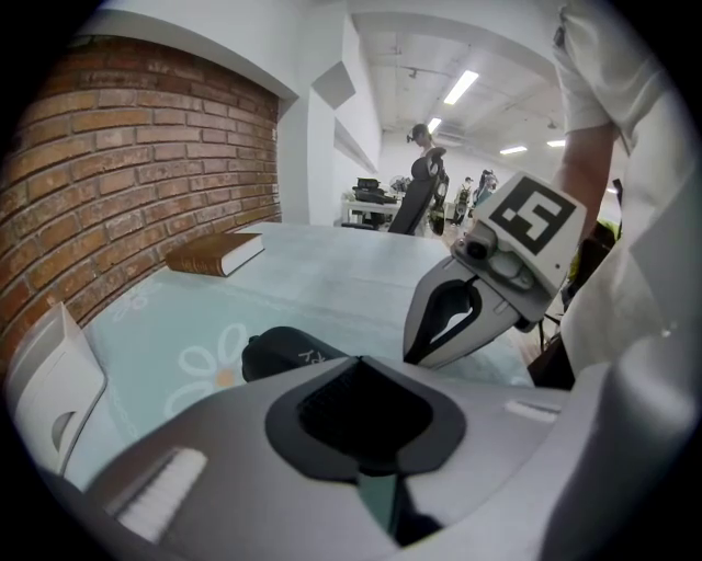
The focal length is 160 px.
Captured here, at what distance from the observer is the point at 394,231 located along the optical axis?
92.4cm

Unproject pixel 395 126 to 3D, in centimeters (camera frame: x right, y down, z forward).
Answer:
(123.1, -448.0, 380.0)

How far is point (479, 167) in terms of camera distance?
3.85 m

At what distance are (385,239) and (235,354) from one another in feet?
1.72

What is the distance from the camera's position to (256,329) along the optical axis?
199 mm

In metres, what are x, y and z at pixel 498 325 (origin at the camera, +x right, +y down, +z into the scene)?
(0.116, 0.038, 0.105)

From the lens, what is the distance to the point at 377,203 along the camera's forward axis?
1.65m

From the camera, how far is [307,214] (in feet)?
3.07

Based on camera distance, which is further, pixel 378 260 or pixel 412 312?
pixel 378 260

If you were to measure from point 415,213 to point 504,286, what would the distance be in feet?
2.34

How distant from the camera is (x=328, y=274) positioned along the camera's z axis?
336mm

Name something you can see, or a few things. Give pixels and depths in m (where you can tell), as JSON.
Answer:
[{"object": "book", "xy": [213, 254], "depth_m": 0.285}, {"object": "brick wall", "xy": [110, 163]}]

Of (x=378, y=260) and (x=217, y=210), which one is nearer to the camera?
(x=378, y=260)

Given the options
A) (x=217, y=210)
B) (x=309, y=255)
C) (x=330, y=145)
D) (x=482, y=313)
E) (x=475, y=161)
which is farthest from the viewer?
(x=475, y=161)

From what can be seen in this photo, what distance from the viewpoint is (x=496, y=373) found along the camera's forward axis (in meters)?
0.15

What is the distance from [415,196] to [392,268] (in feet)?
2.11

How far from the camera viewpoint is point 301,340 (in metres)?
0.13

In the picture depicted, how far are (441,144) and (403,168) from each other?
5.043ft
